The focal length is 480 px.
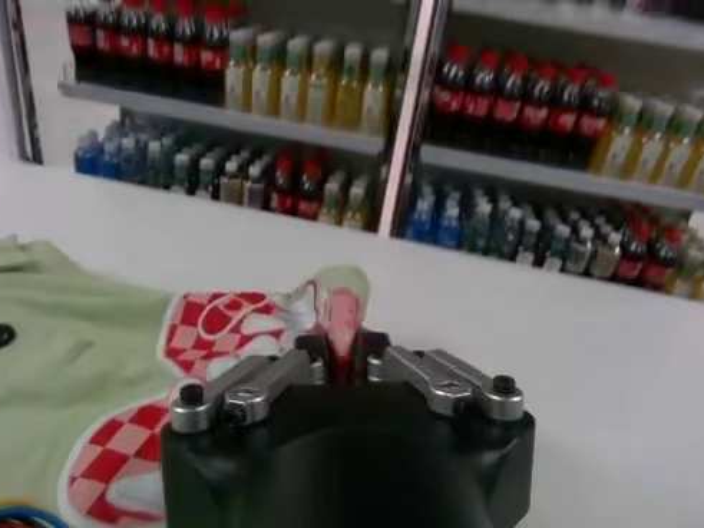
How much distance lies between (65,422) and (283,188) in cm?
113.5

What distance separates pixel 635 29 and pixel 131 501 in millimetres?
1295

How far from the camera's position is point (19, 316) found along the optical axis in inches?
11.35

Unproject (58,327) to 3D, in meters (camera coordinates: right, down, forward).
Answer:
(-0.178, 0.038, 0.284)

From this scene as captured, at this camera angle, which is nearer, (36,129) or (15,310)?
(15,310)

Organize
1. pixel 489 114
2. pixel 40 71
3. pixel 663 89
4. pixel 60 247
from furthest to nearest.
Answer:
1. pixel 40 71
2. pixel 663 89
3. pixel 489 114
4. pixel 60 247

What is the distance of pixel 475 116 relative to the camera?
120.8cm

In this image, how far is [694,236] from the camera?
4.326 ft

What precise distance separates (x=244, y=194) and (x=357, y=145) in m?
0.353

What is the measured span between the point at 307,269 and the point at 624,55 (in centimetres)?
140.4

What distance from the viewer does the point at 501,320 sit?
37.2cm

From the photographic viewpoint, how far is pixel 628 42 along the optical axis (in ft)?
4.420

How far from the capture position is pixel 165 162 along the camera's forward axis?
4.439 ft

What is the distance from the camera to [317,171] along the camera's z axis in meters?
1.323

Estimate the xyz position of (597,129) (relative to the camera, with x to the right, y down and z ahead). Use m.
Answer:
(0.605, -0.331, 1.174)

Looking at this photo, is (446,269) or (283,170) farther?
(283,170)

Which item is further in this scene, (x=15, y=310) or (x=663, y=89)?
(x=663, y=89)

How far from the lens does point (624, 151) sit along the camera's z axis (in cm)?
118.0

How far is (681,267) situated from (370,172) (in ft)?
2.924

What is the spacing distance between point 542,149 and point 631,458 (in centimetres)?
109.5

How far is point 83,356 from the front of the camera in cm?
26.7

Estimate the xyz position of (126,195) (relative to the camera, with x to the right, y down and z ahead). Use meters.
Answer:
(-0.224, -0.068, 0.471)

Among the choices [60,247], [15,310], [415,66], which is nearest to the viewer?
[15,310]
